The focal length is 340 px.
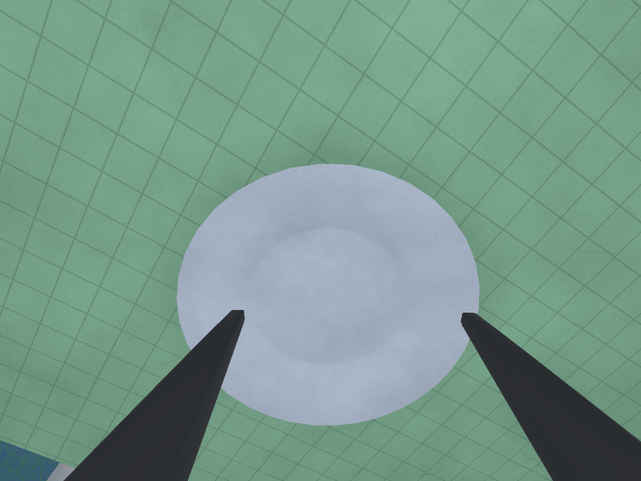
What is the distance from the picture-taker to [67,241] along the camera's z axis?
0.532ft

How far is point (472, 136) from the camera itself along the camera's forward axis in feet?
0.479

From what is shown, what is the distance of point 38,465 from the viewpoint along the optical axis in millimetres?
1218

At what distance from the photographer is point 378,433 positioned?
20.9cm

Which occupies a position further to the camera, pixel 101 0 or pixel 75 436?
pixel 75 436

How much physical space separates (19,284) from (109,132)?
9.5 cm

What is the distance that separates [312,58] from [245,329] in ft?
0.420

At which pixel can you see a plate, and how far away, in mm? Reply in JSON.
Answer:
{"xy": [331, 292], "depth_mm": 169}

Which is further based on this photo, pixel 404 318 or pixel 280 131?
pixel 404 318

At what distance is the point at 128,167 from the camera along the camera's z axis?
0.491ft

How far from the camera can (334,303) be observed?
171mm

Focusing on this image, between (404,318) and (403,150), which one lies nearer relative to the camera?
(403,150)

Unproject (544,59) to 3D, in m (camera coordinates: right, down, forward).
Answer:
(0.089, -0.072, 0.136)

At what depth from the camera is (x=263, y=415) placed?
203 millimetres

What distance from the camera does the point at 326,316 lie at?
174 millimetres

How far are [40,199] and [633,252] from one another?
0.924 feet

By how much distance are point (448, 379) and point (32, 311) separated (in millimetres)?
226

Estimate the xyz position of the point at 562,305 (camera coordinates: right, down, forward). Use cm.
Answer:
(12.6, 3.4, 17.7)
